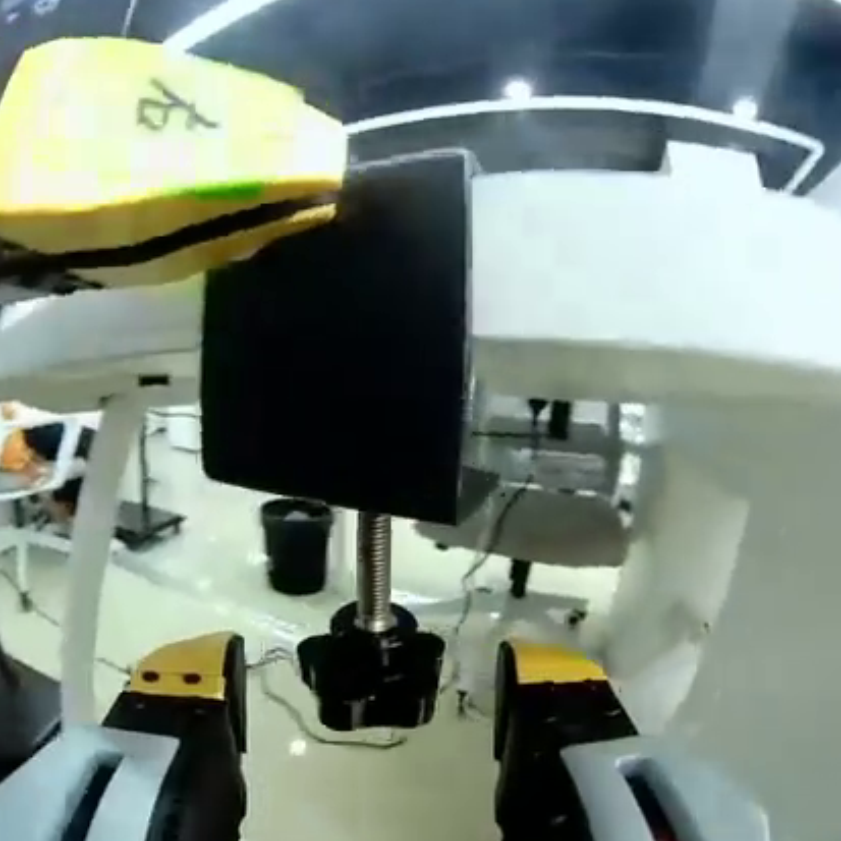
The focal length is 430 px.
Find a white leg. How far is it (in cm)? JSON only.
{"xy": [121, 420], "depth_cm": 52.9}
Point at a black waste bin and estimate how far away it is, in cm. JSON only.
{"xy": [298, 524], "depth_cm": 135.2}
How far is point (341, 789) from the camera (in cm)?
58.2
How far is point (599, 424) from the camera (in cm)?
111.7
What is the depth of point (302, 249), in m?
0.06
